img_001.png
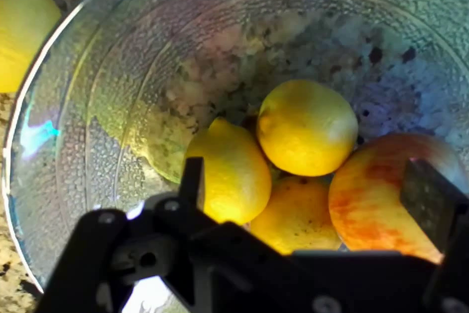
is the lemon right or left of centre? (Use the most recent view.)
right

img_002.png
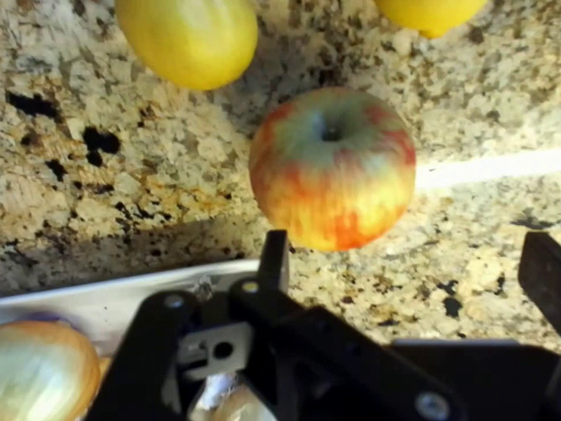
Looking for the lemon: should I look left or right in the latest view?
left

